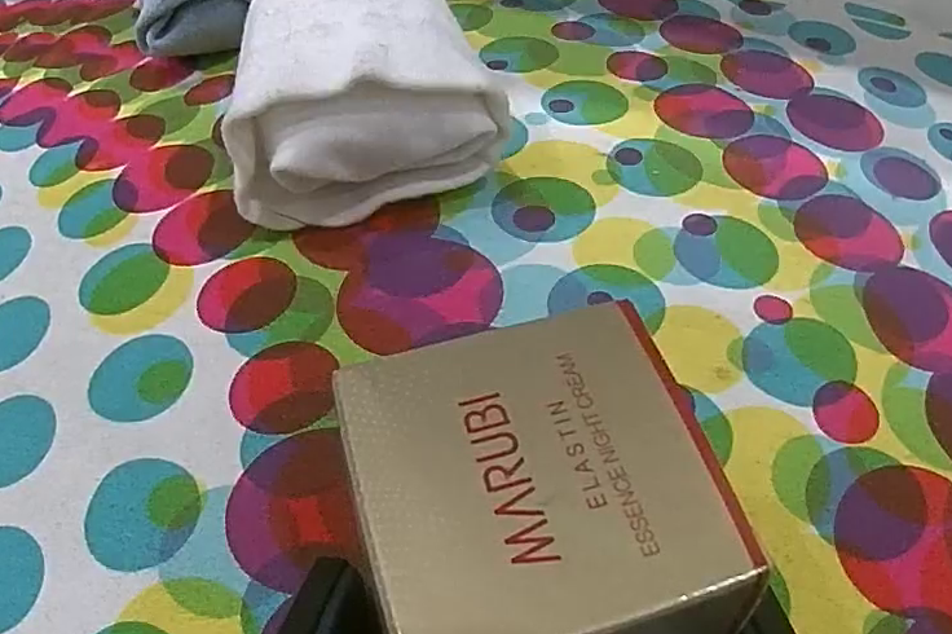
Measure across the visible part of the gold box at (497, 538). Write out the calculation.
Real size ~ 4.2 cm
Edges: (370, 576), (722, 472)
Size in the image = sqrt((722 - 370)**2 + (576 - 472)**2) = 367 px
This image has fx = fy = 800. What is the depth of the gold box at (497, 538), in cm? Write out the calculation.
Depth = focal length * real size / size in the image = 800 * 4.2 / 367 = 9.2 cm
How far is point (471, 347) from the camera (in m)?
0.10
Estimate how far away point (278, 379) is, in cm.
15.6
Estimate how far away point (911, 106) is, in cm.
22.3
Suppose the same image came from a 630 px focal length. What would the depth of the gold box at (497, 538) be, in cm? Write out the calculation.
Depth = focal length * real size / size in the image = 630 * 4.2 / 367 = 7.2 cm
